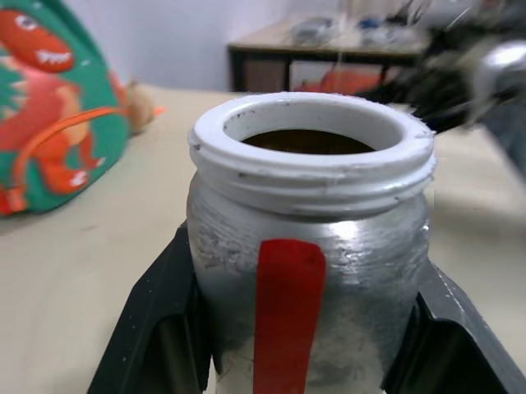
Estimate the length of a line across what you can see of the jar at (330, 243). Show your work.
Physical size ≈ 4.5 cm
Opposite edges: (190, 243), (427, 243)
Apparent size = 427 - 190 = 237 px
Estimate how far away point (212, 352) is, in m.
0.07
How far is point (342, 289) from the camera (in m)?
0.05
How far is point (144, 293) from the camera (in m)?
0.06
